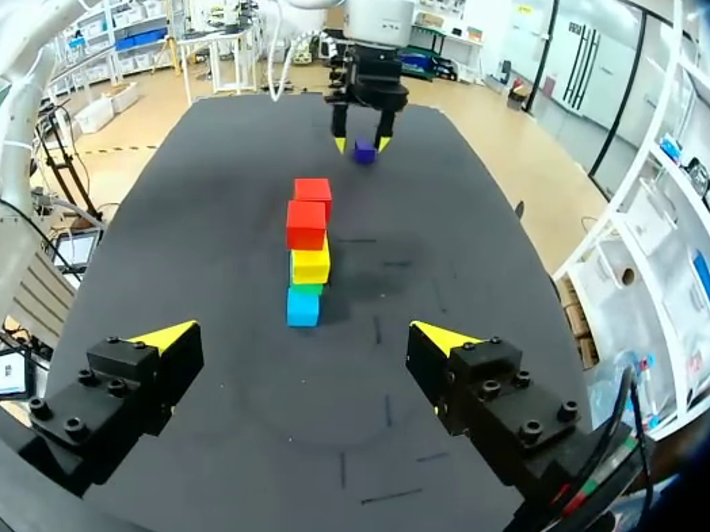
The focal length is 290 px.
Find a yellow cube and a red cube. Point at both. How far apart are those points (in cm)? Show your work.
Yellow cube: pixel (310, 266), depth ≈ 23.5 cm
Red cube: pixel (304, 222), depth ≈ 22.5 cm
Gap in the image plane ≈ 3.6 cm
Depth gap = 23.5 - 22.5 = 1.0 cm
Distance = √(gap in the image plane² + depth gap²) = √(3.6² + 1.0²) = 3.7 cm
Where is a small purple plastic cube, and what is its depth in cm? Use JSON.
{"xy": [365, 153], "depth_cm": 47.8}
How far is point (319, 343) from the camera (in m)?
0.272
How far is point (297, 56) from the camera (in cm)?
342.4
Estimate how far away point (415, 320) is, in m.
0.292
